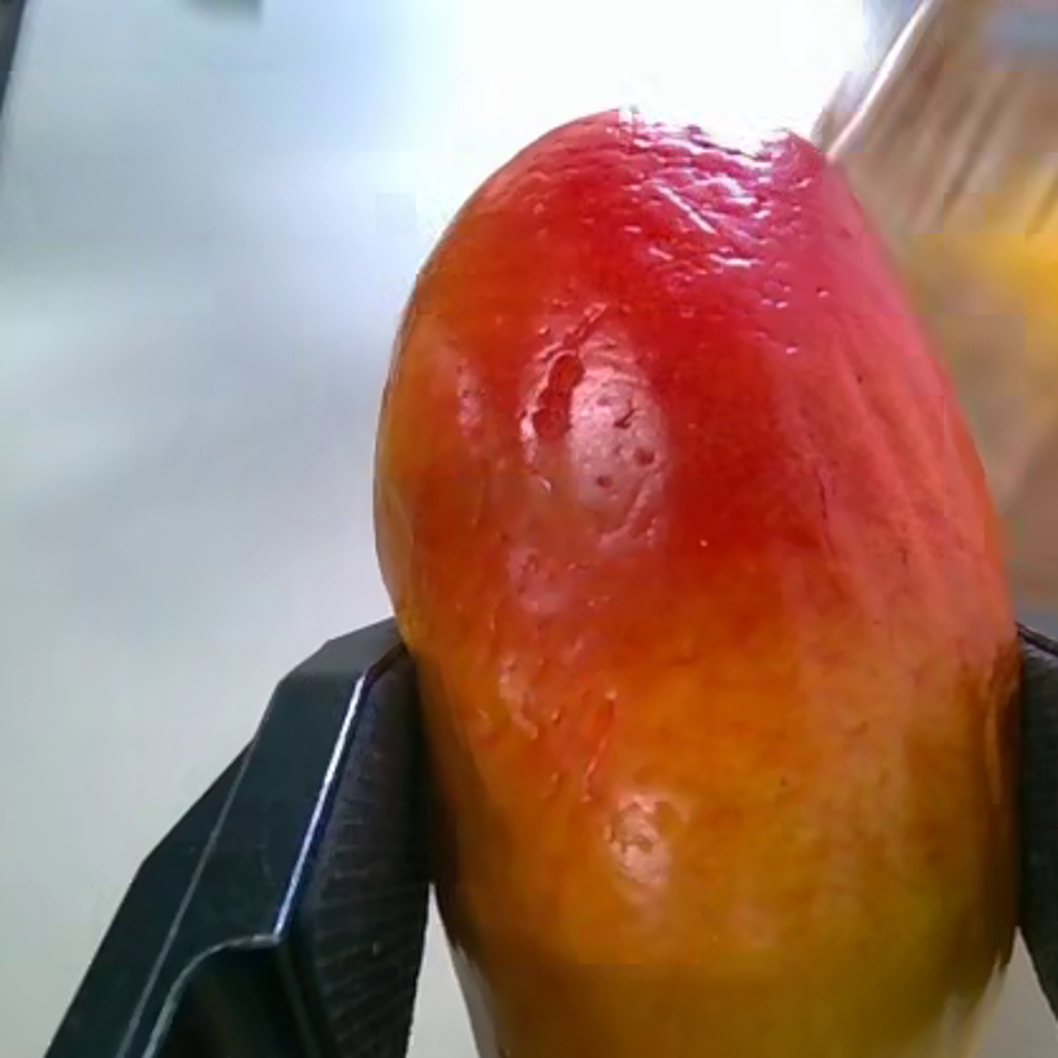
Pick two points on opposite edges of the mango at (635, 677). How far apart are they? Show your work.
Physical size: about 4.6 cm
Edges: (428, 715), (1010, 609)
Size in pixels = sqrt((1010 - 428)^2 + (715 - 609)^2) = 592 px
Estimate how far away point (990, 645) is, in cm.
7.6
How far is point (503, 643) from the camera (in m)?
0.072
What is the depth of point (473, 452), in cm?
7.6
